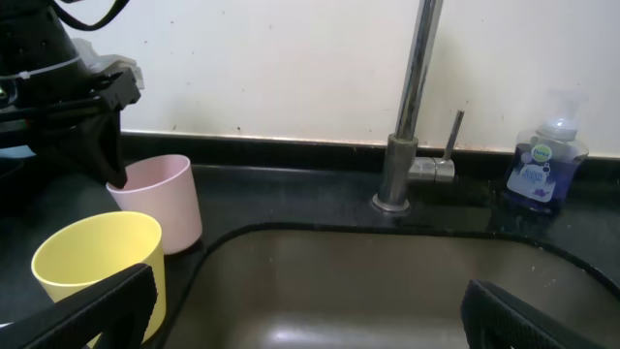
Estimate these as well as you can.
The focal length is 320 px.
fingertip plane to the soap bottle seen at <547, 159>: 28 cm
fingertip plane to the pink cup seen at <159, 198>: 14 cm
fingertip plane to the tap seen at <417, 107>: 26 cm
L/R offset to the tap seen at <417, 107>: right 10 cm
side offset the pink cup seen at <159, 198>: left 14 cm
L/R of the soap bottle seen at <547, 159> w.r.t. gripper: right
